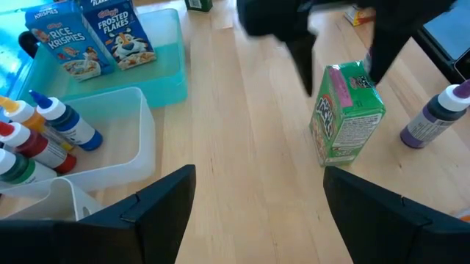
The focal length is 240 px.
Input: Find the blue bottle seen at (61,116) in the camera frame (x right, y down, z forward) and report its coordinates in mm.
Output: (-228, -23, 305)
